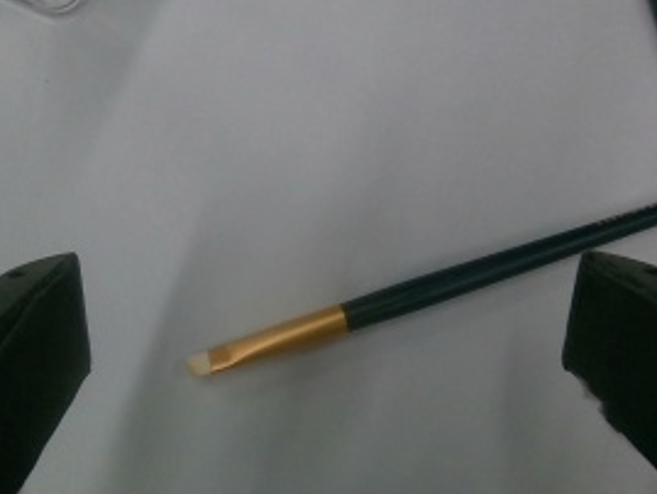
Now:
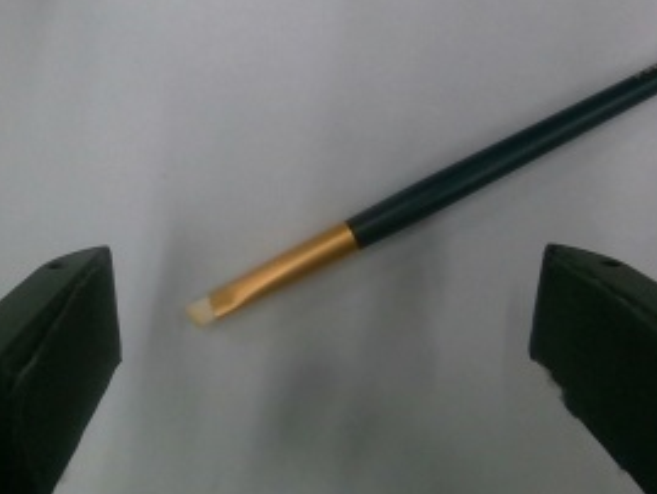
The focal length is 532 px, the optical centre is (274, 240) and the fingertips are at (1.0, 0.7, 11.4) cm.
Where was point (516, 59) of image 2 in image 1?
[502, 193]
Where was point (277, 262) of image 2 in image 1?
[274, 331]
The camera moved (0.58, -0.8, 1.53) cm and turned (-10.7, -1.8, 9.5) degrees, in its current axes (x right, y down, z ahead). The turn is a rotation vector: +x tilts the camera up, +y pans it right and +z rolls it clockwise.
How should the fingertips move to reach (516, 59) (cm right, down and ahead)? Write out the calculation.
In image 1: (502, 193)
Lens distortion: small
Corrected for the turn = (502, 193) rotated by (10.7, 1.8, -9.5) degrees = (512, 48)
Parallax in y = 48 - 59 = -11 px
Pixels from centre = 48 - 240 = -192 px
Depth = (focal length * move down - pixels from centre * move ahead) / parallax = (532 * (-0.8) - (-192) * 1.53) / (-11) = (-425.6 - (-293.76)) / (-11) = -131.84 / (-11) = 12.0 cm
Right of the camera = (x - centre x) * depth / focal length = (516 - 274) * 12.0 / 532 = 5.5 cm
Down from the camera = (y - centre y) * depth / focal length = (59 - 240) * 12.0 / 532 = -4.1 cm
Offset = (right, down, depth) - fingertips = (5.5, -4.1, 12.0) - (1.0, 0.7, 11.4) = (4.5, -4.8, 0.6) cm
Between the fingers? no
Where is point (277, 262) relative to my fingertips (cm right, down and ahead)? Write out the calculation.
In image 1: (274, 331)
Lens distortion: small
Corrected for the turn = (274, 331) rotated by (10.7, 1.8, -9.5) degrees = (297, 229)
Parallax in y = 229 - 262 = -33 px
Pixels from centre = 229 - 240 = -11 px
Depth = (focal length * move down - pixels from centre * move ahead) / parallax = (532 * (-0.8) - (-11) * 1.53) / (-33) = (-425.6 - (-16.83)) / (-33) = -408.77 / (-33) = 12.4 cm
Right of the camera = (x - centre x) * depth / focal length = (277 - 274) * 12.4 / 532 = 0.1 cm
Down from the camera = (y - centre y) * depth / focal length = (262 - 240) * 12.4 / 532 = 0.5 cm
Offset = (right, down, depth) - fingertips = (0.1, 0.5, 12.4) - (1.0, 0.7, 11.4) = (-0.9, -0.2, 1.0) cm
Between the fingers? maybe
